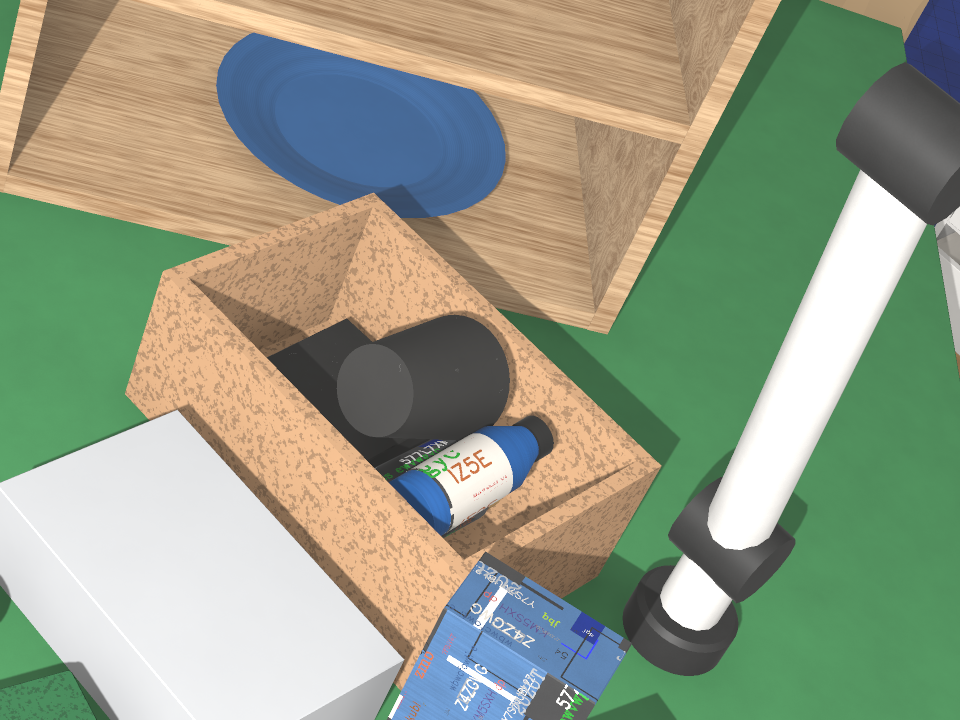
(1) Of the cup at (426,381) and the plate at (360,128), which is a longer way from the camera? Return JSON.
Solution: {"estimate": "plate"}
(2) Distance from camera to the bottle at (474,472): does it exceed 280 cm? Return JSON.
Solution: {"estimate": false}
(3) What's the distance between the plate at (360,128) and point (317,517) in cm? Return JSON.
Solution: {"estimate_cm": 48}
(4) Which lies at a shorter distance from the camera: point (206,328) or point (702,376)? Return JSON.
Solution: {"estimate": "point (206,328)"}
